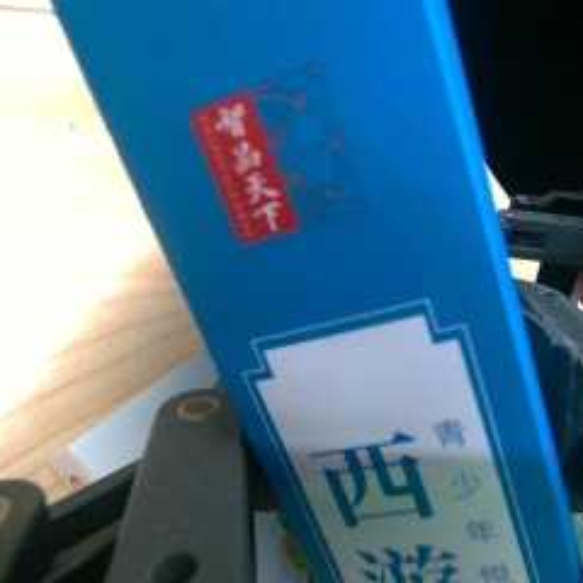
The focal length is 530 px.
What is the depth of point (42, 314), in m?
0.149
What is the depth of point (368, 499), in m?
0.070
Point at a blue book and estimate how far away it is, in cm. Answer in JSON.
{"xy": [285, 105], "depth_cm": 5.3}
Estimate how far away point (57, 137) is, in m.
0.179
